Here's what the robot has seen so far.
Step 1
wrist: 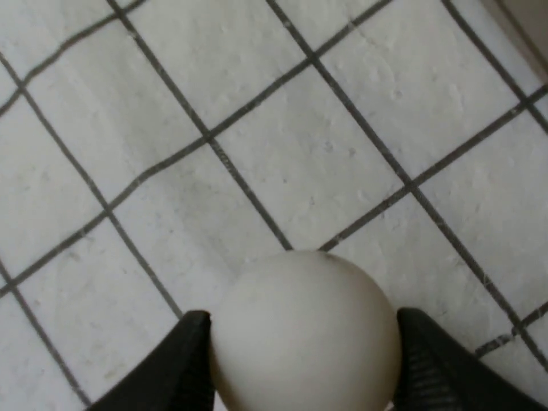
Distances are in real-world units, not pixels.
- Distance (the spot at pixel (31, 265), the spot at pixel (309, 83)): 12.6 centimeters
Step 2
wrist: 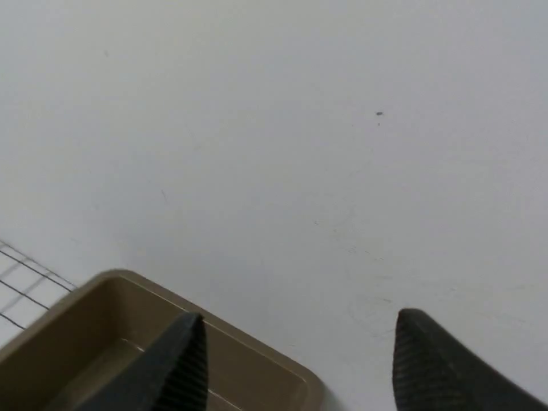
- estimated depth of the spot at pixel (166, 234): 54.2 centimeters
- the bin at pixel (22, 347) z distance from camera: 54.6 centimeters
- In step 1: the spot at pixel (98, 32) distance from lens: 19.9 centimeters
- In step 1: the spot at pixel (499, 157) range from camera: 17.8 centimeters
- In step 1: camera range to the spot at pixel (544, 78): 18.0 centimeters
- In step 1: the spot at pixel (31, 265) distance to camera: 19.8 centimeters
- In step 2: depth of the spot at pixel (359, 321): 44.8 centimeters
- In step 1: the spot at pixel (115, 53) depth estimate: 19.8 centimeters
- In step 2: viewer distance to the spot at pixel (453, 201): 33.7 centimeters
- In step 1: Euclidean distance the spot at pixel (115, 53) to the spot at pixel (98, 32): 1.1 centimeters
